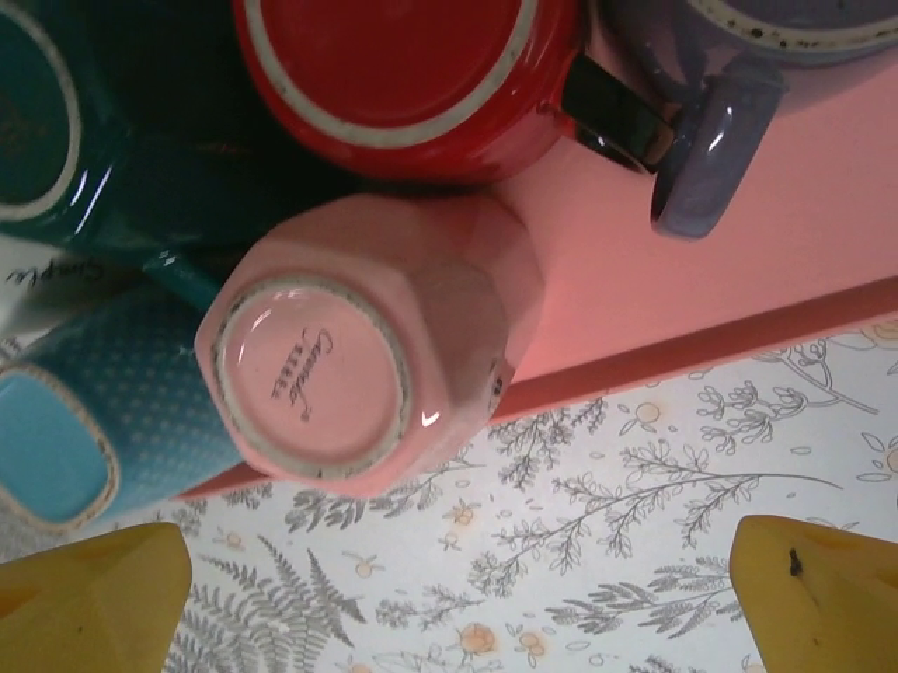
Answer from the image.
In a photo editor, should I drag the red mug located at (409, 63) right or left to bring it horizontally closer to the purple mug located at (716, 126)?
Right
If the gripper moves right in the camera's view, relative to the purple mug located at (716, 126) is it heading toward it or away from it?
Toward it
